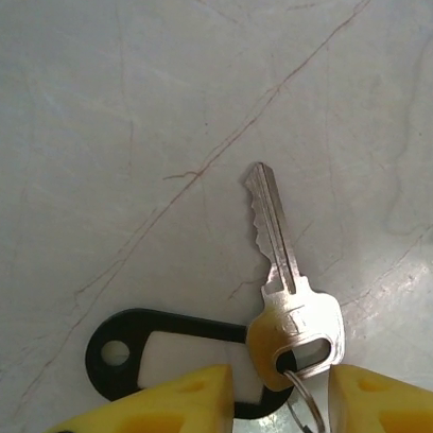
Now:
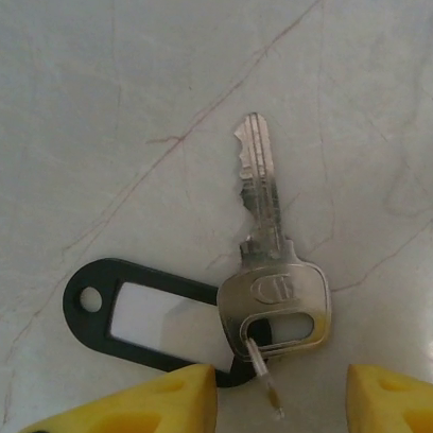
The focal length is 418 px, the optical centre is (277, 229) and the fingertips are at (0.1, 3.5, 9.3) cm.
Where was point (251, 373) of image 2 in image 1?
[279, 402]
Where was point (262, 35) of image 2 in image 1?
[274, 74]
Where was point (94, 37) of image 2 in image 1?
[101, 69]
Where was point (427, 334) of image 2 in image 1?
[419, 333]
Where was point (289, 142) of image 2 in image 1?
[302, 174]
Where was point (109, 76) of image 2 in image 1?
[120, 111]
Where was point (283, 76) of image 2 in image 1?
[295, 114]
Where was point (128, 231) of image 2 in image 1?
[148, 268]
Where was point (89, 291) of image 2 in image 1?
[113, 344]
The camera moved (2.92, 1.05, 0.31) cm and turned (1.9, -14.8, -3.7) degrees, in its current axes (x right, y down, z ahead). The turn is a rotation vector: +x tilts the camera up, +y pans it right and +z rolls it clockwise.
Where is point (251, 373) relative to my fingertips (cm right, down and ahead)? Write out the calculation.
Match in image 1: (279, 402)
Lens distortion: small
With the camera's turn undone = (279, 402) rotated by (-1.9, 14.8, 3.7) degrees = (378, 428)
Shift in x = 378 - 251 = 127 px
Pixels from centre = 378 - 277 = 101 px
Depth = (focal length * move right - pixels from centre * move ahead) / shift = (418 * 2.92 - 101 * 0.31) / 127 = (1220.56 - 31.31) / 127 = 1189.25 / 127 = 9.4 cm
Right of the camera = (x - centre x) * depth / focal length = (251 - 277) * 9.4 / 418 = -0.6 cm
Down from the camera = (y - centre y) * depth / focal length = (373 - 229) * 9.4 / 418 = 3.2 cm
Offset = (right, down, depth) - fingertips = (-0.6, 3.2, 9.4) - (0.1, 3.5, 9.3) = (-0.7, -0.3, 0.1) cm
Between the fingers? yes
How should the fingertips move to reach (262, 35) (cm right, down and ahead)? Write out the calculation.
Match in image 1: (274, 74)
Lens distortion: small
With the camera's turn undone = (274, 74) rotated by (-1.9, 14.8, 3.7) degrees = (394, 88)
Shift in x = 394 - 262 = 132 px
Pixels from centre = 394 - 277 = 117 px
Depth = (focal length * move right - pixels from centre * move ahead) / shift = (418 * 2.92 - 117 * 0.31) / 132 = (1220.56 - 36.27) / 132 = 1184.29 / 132 = 9.0 cm
Right of the camera = (x - centre x) * depth / focal length = (262 - 277) * 9.0 / 418 = -0.3 cm
Down from the camera = (y - centre y) * depth / focal length = (35 - 229) * 9.0 / 418 = -4.2 cm
Offset = (right, down, depth) - fingertips = (-0.3, -4.2, 9.0) - (0.1, 3.5, 9.3) = (-0.4, -7.7, -0.3) cm
Between the fingers? no
